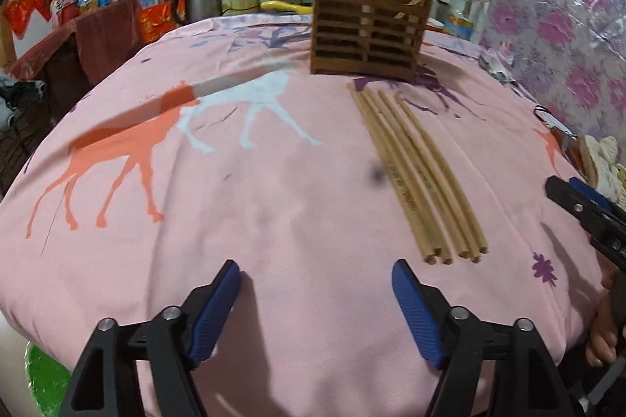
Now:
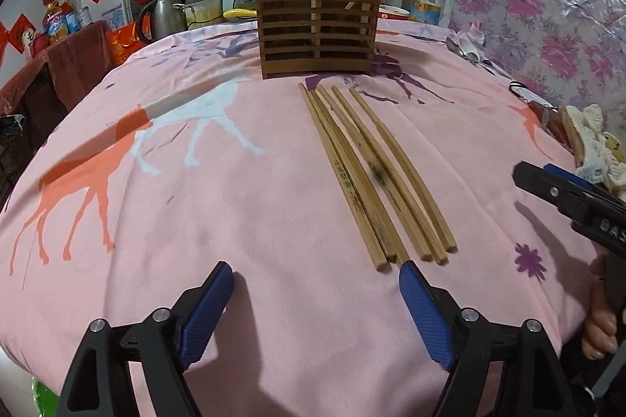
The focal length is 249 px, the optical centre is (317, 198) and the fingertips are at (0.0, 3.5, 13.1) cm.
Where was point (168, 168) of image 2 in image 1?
[222, 147]
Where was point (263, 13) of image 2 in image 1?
[319, 11]
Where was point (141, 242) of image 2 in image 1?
[194, 217]
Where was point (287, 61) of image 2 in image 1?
[336, 60]
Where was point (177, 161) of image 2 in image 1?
[231, 141]
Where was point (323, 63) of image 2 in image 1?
[370, 66]
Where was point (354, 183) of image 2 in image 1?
[405, 183]
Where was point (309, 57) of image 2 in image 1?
[356, 58]
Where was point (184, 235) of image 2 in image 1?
[243, 216]
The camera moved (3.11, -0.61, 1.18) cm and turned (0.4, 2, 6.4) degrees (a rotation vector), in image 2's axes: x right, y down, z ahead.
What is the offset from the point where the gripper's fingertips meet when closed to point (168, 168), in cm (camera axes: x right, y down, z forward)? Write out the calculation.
Same point in image 1: (222, 147)
Lens distortion: too large to triangulate
Depth by eye ≈ 16.9 cm
Right of the camera ≈ -11.6 cm
Down from the camera ≈ -2.4 cm
Offset = (right, down, depth) - fingertips = (-11.6, -2.4, 16.9) - (0.0, 3.5, 13.1) = (-11.6, -5.9, 3.8) cm
Between the fingers? no
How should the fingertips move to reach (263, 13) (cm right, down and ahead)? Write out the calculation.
Same point in image 1: (319, 11)
Lens distortion: too large to triangulate
Depth by eye ≈ 21.9 cm
Right of the camera ≈ -6.1 cm
Down from the camera ≈ -20.9 cm
Offset = (right, down, depth) - fingertips = (-6.1, -20.9, 21.9) - (0.0, 3.5, 13.1) = (-6.1, -24.4, 8.8) cm
Between the fingers? no
